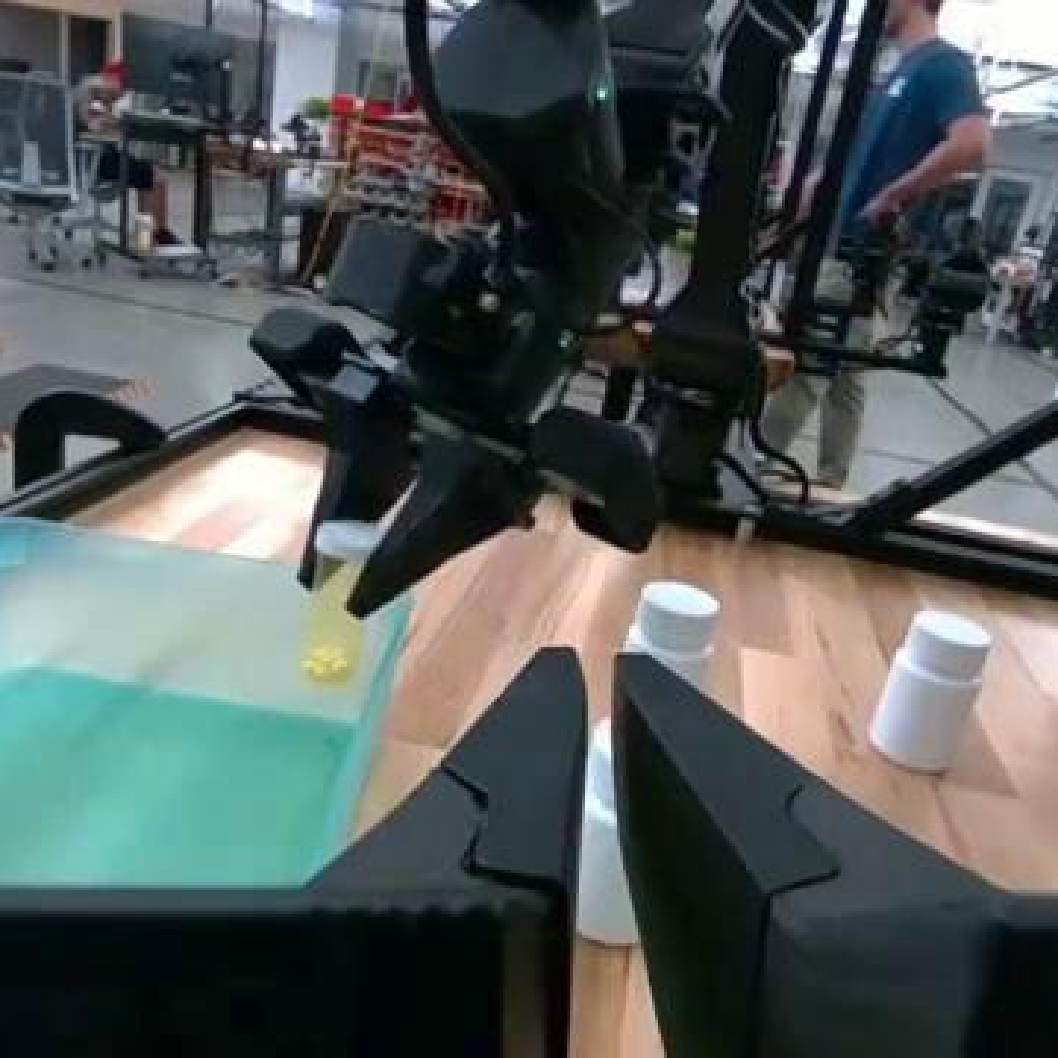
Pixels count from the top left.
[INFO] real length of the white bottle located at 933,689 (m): 0.079
